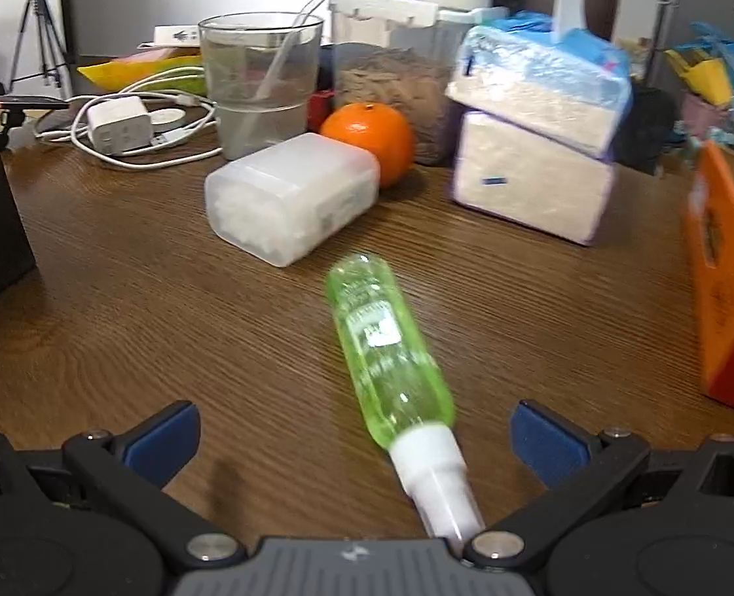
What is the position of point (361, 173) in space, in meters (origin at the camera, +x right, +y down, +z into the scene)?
(-0.003, -0.070, 0.268)

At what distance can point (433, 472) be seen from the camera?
0.473ft

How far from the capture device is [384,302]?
0.192 meters

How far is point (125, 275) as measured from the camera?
23.8 cm

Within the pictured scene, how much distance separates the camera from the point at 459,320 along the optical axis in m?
0.234

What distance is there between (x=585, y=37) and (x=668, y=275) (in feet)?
0.534

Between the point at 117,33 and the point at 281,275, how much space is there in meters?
3.916

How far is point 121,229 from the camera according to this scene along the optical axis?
0.886 ft

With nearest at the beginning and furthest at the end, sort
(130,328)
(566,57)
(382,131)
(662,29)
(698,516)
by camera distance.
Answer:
(698,516), (130,328), (566,57), (382,131), (662,29)

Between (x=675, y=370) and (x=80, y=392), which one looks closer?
(x=80, y=392)

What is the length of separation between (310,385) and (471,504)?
0.278ft

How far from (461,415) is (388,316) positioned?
0.164 ft

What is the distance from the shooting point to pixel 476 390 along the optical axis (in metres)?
0.201

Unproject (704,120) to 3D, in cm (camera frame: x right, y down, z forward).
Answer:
(163.6, -84.3, 183.7)

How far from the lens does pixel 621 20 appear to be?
3300 millimetres

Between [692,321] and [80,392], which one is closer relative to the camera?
[80,392]

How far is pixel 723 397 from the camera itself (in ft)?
0.639

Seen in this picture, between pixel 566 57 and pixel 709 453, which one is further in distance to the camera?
pixel 566 57

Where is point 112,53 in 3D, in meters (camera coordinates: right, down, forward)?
(-2.024, -1.937, 3.157)

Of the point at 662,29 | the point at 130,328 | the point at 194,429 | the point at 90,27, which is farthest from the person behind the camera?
the point at 90,27

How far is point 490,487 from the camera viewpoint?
0.166m

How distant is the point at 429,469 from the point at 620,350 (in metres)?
0.138

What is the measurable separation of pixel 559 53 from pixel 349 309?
0.183m
